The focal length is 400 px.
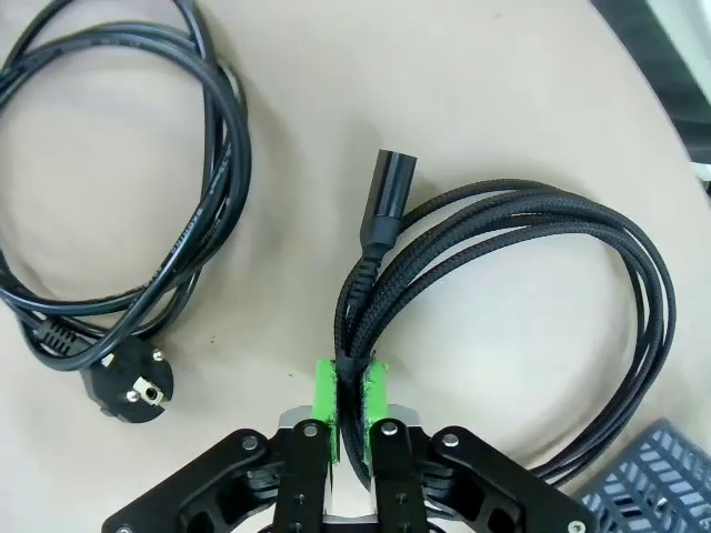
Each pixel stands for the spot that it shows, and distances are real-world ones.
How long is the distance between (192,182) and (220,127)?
0.028 m

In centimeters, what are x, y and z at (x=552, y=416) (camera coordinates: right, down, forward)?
(10.9, 7.9, 19.5)

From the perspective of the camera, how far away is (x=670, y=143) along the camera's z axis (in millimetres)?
151

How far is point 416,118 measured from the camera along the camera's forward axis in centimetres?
14.4

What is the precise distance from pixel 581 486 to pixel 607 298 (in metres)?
0.145

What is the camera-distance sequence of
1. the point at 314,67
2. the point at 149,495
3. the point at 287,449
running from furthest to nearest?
the point at 314,67 → the point at 287,449 → the point at 149,495

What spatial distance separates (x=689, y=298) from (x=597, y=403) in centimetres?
8.6

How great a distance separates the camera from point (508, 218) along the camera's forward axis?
0.144 m

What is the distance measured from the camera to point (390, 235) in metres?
0.127

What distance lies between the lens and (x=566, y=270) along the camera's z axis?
168 mm

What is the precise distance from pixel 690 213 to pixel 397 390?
0.611ft

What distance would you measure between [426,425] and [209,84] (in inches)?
6.94

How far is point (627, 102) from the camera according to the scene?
144mm

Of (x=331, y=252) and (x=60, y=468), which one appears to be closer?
(x=331, y=252)

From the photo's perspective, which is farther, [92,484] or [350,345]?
[92,484]

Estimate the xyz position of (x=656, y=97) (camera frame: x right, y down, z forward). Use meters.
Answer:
(0.147, -0.087, 0.143)

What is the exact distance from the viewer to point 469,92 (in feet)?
0.465

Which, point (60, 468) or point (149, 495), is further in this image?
point (60, 468)

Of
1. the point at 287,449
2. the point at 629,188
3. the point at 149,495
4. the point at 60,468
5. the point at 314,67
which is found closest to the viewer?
the point at 149,495

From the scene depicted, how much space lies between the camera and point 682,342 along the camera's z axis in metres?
0.189

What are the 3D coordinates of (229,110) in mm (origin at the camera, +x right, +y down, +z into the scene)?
(-40, -52, 117)

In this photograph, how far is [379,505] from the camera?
0.075m
